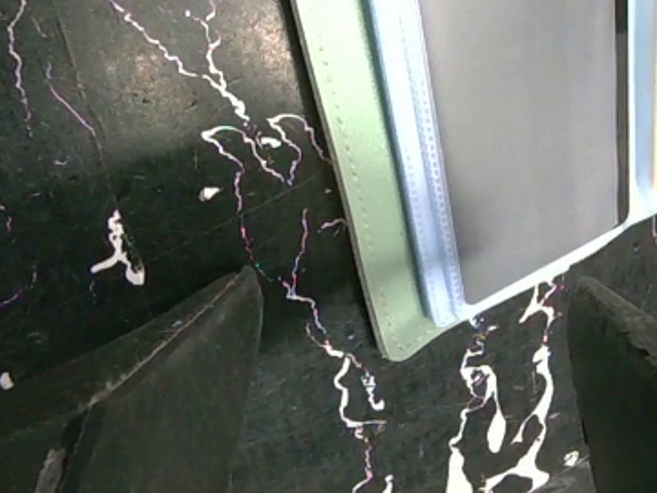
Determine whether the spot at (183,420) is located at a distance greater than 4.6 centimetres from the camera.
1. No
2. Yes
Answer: 2. Yes
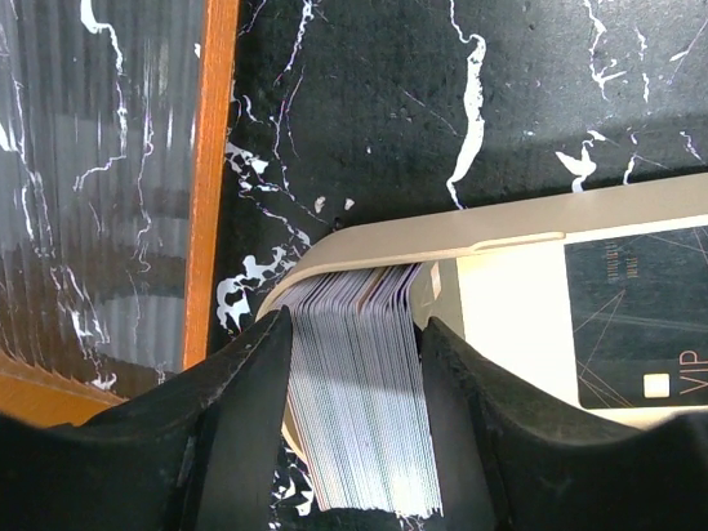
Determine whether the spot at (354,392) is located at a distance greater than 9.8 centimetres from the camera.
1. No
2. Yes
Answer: 2. Yes
